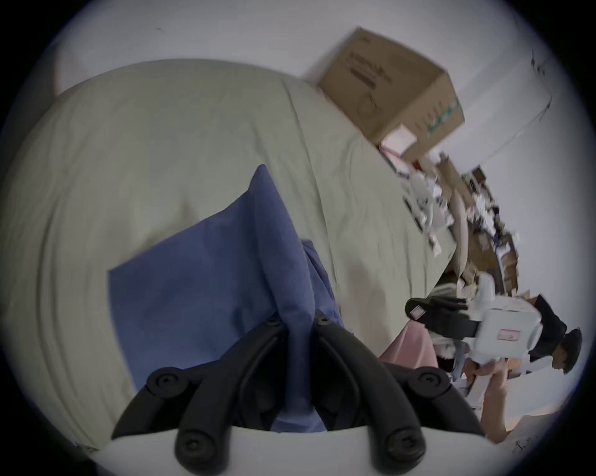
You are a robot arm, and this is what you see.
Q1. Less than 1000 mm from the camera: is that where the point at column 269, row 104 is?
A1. Yes

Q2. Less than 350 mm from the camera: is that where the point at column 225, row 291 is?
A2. Yes

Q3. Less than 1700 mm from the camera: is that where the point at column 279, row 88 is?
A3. Yes

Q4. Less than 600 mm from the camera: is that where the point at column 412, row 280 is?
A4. Yes

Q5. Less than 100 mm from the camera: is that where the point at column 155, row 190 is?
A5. No

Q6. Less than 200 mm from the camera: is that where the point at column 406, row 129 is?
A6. No

